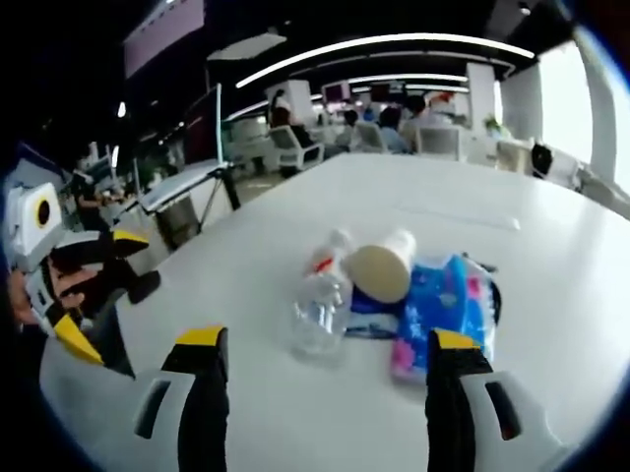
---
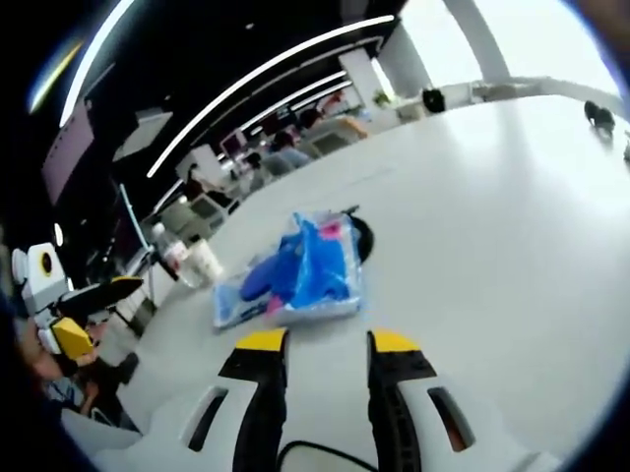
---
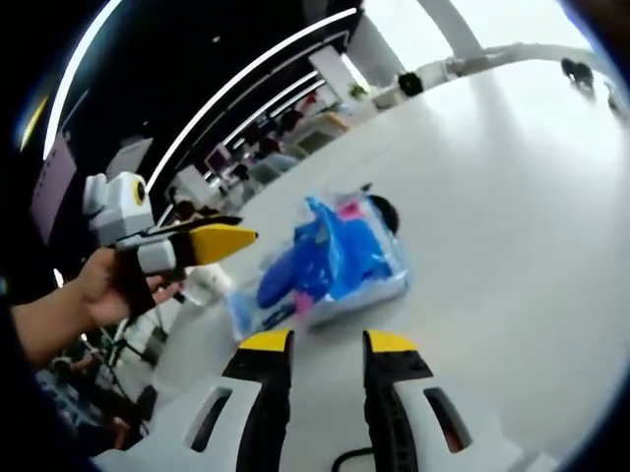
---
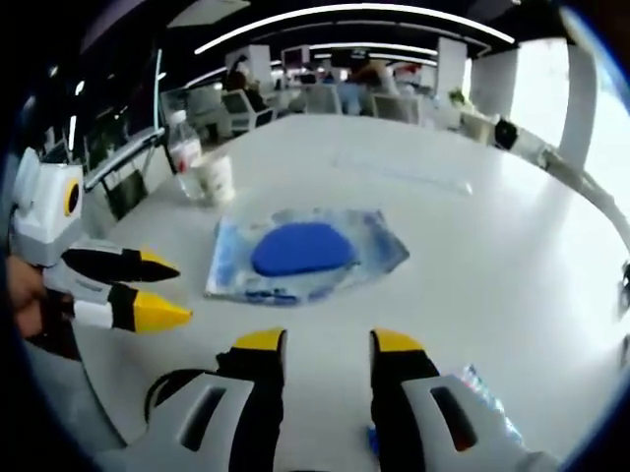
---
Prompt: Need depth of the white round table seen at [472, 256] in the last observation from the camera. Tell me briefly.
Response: Close to 8.8 in.

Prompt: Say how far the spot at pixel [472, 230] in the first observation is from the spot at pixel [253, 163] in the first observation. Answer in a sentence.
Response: It's about 185.3 in.

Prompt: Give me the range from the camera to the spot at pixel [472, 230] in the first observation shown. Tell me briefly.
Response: Depth: 13.2 in.

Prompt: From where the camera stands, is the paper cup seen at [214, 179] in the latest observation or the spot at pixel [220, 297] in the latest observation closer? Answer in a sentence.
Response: That would be the spot at pixel [220, 297] in the latest observation.

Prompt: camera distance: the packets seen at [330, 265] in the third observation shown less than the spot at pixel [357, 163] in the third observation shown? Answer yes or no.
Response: yes

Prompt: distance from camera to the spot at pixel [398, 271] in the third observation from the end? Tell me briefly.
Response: Maybe 7.9 in.

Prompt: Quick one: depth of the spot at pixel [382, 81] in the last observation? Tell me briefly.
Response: 51.4 in or so.

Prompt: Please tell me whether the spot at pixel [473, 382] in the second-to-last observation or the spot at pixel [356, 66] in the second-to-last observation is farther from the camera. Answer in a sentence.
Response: It would be the spot at pixel [356, 66] in the second-to-last observation.

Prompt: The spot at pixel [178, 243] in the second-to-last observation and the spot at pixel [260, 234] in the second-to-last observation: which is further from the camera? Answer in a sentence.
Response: It's the spot at pixel [260, 234] in the second-to-last observation.

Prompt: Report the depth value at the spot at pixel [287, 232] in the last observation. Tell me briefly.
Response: Somewhere near 9.8 in.

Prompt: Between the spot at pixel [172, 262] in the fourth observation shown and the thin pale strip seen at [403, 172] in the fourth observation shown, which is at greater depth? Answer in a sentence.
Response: The thin pale strip seen at [403, 172] in the fourth observation shown is farther.

